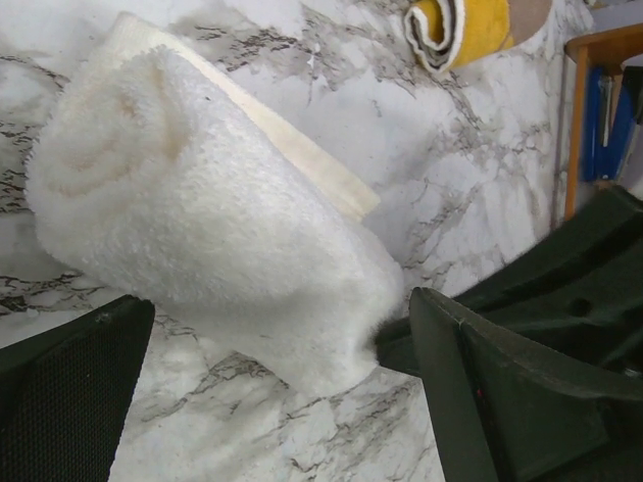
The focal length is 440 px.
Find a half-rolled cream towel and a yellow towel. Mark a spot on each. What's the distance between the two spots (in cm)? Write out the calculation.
Half-rolled cream towel: pixel (176, 206), depth ~ 11.5 cm
Yellow towel: pixel (464, 25), depth ~ 28.3 cm
Difference across the image ~ 19.0 cm
Depth difference = 28.3 - 11.5 = 16.8 cm
Straight-line distance = sqrt(difference across the image**2 + depth difference**2) = sqrt(19.0**2 + 16.8**2) = 25.4 cm
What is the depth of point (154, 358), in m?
0.184
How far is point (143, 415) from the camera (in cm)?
18.2
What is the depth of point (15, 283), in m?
0.145
